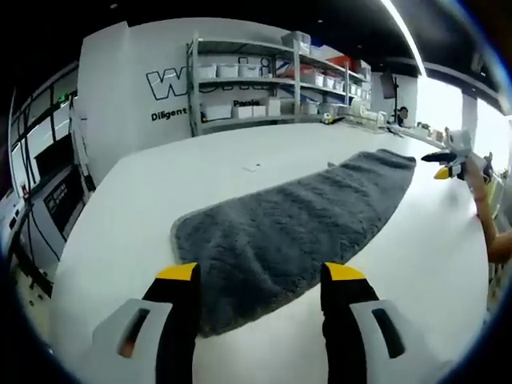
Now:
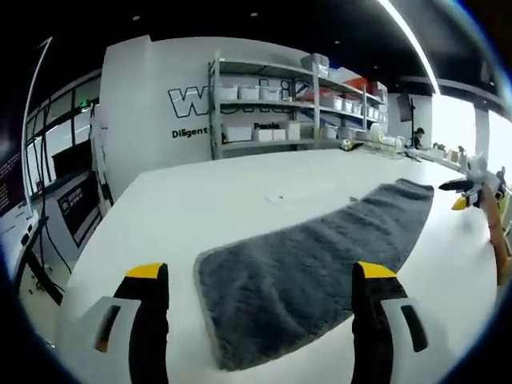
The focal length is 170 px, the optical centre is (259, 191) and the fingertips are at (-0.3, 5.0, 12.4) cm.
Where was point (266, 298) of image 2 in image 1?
[240, 256]
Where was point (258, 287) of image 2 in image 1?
[232, 245]
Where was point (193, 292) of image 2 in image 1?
[170, 257]
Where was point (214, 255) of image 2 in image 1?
[190, 219]
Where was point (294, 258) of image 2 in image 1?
[269, 218]
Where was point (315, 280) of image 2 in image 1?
[292, 238]
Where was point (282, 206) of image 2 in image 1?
[259, 172]
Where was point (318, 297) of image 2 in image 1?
[295, 254]
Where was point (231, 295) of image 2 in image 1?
[205, 255]
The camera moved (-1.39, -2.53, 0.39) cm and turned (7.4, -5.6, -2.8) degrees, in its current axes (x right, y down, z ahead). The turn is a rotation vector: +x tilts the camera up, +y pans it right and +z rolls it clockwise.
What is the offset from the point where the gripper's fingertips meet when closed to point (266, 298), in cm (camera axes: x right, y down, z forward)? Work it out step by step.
In image 1: (240, 256)
Lens distortion: too large to triangulate
Depth by eye ≈ 15.3 cm
Right of the camera ≈ 0.7 cm
Down from the camera ≈ 11.2 cm
Offset = (right, down, depth) - fingertips = (0.7, 11.2, 15.3) - (-0.3, 5.0, 12.4) = (1.0, 6.2, 2.9) cm
If I closed now, would that point be between the fingertips? no
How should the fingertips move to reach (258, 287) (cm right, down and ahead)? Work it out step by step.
In image 1: (232, 245)
Lens distortion: too large to triangulate
Depth by eye ≈ 16.8 cm
Right of the camera ≈ -0.2 cm
Down from the camera ≈ 10.7 cm
Offset = (right, down, depth) - fingertips = (-0.2, 10.7, 16.8) - (-0.3, 5.0, 12.4) = (0.1, 5.7, 4.4) cm
If I closed now, would that point be between the fingertips? no
